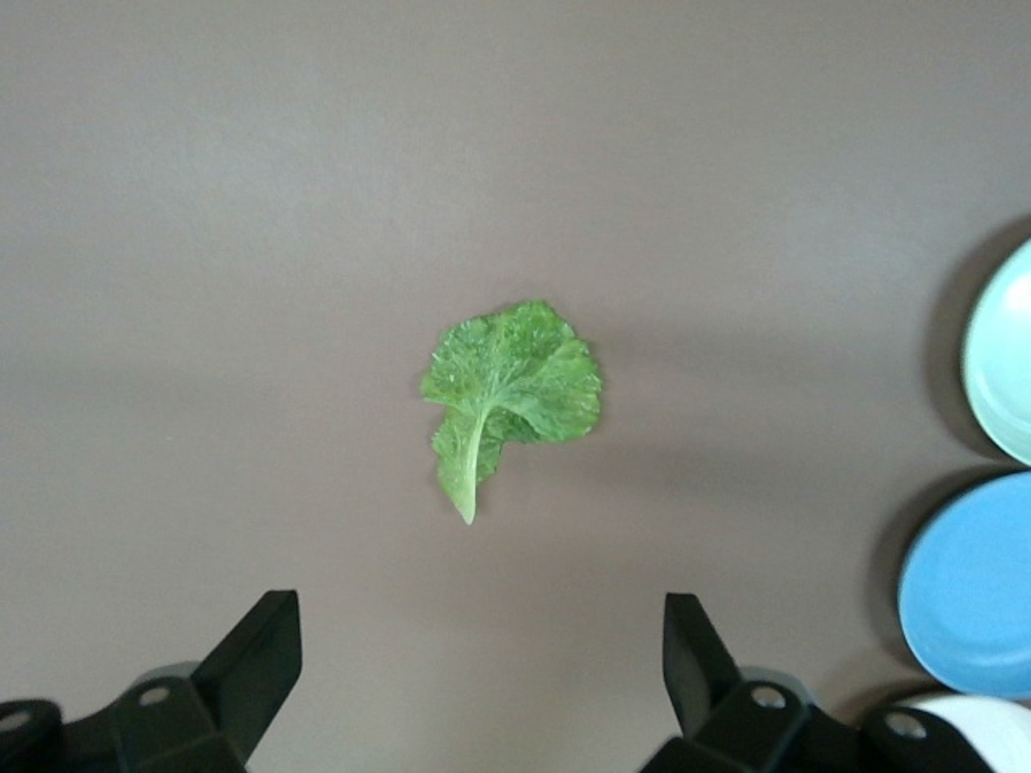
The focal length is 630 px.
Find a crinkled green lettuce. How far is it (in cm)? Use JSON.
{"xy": [513, 377], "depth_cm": 46.3}
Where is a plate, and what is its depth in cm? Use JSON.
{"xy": [964, 586], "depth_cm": 51.3}
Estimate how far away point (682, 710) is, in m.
0.134
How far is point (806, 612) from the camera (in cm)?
52.6
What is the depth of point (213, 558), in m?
0.509
